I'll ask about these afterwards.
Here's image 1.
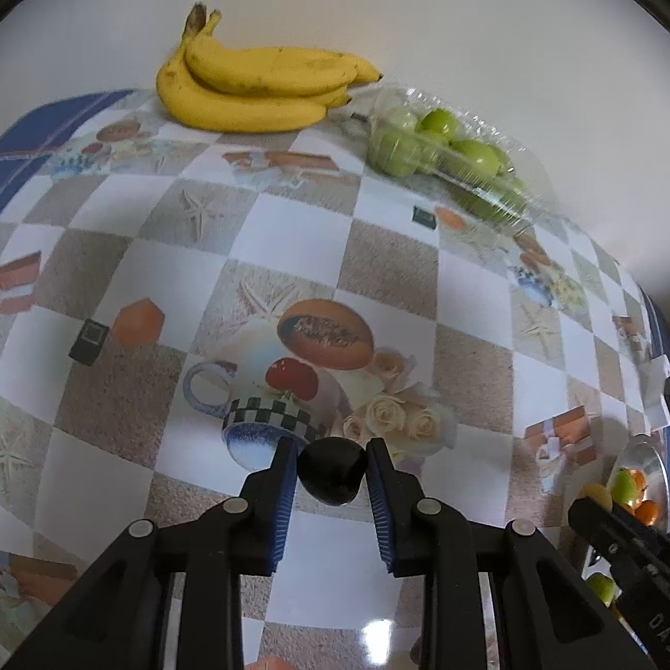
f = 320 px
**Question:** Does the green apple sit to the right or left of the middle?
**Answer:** right

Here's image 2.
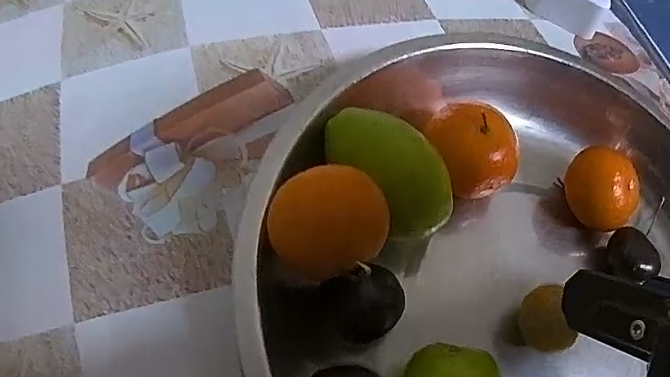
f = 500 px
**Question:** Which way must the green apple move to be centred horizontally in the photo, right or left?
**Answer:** left

